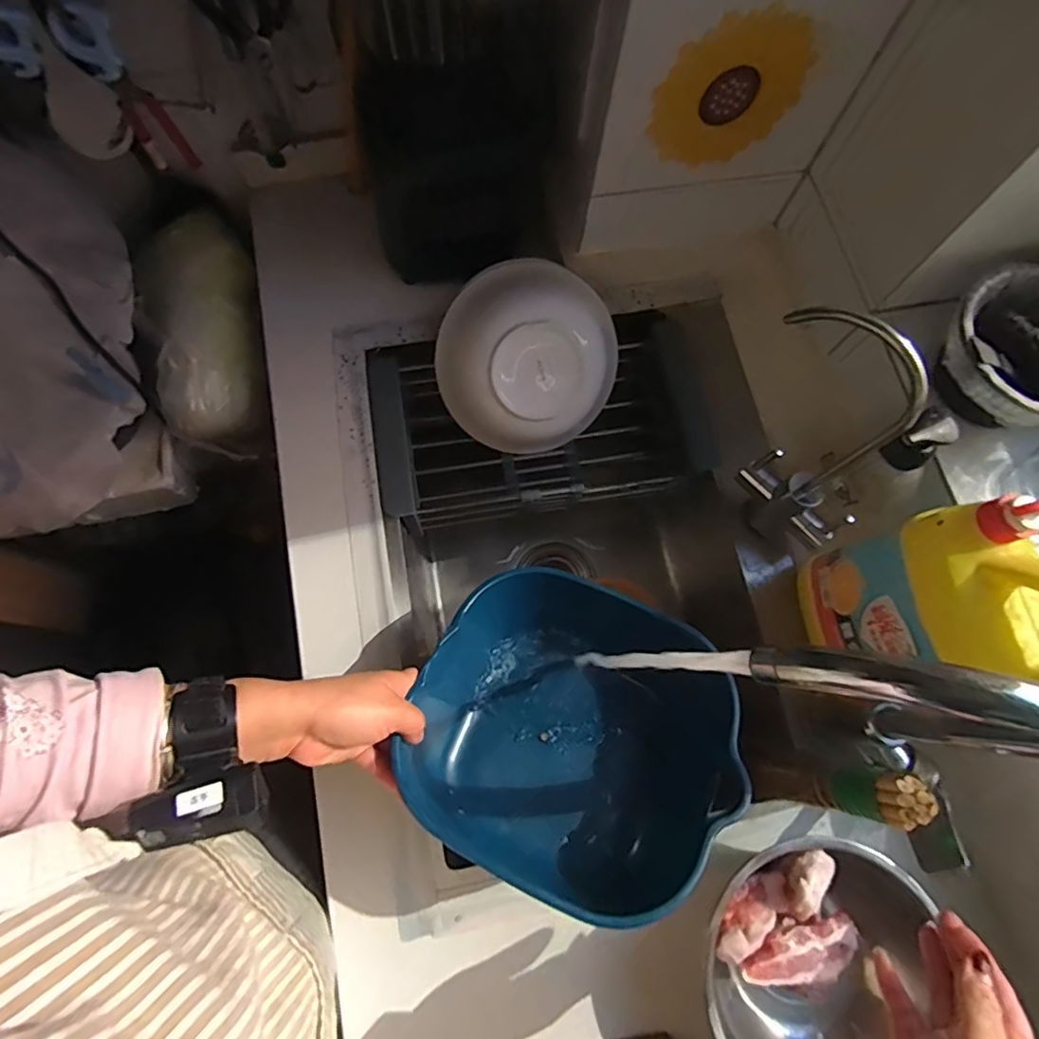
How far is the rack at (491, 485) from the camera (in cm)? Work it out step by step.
Edge pixels: (374, 446), (705, 400)
Actual size ≈ 40.3 cm
Apparent size = √((705 − 374)² + (446 − 400)²) = 334 px
Focal length ≈ 580 px
Depth = focal length × actual size ÷ apparent size = 580 × 40.3 ÷ 334 = 70.0 cm
